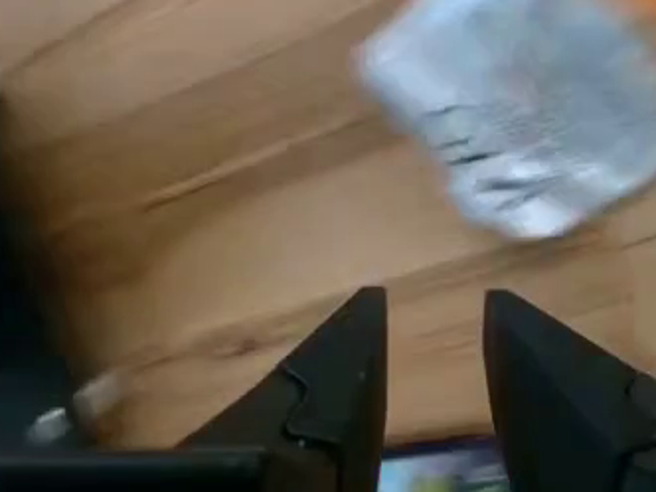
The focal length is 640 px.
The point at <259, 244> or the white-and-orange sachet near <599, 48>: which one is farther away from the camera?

My answer is the point at <259, 244>.

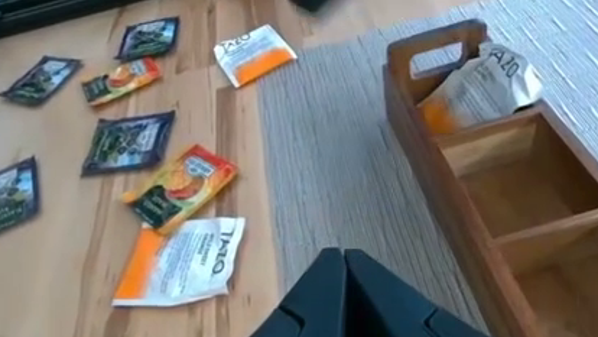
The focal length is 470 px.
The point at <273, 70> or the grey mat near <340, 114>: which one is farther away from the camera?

My answer is the point at <273, 70>.

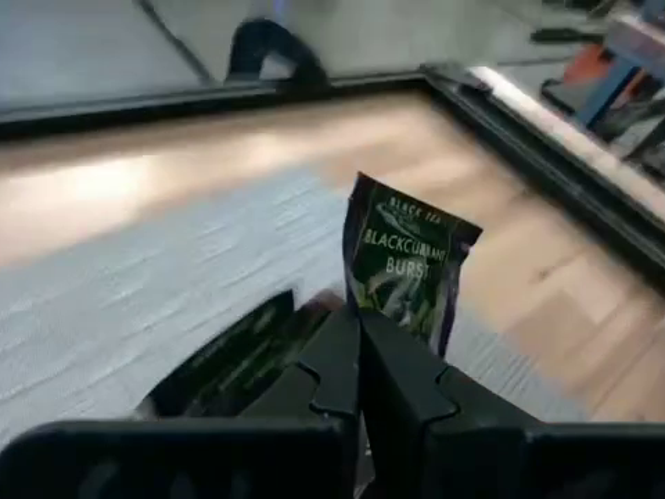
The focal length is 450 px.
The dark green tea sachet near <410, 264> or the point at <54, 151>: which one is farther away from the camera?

My answer is the point at <54, 151>.

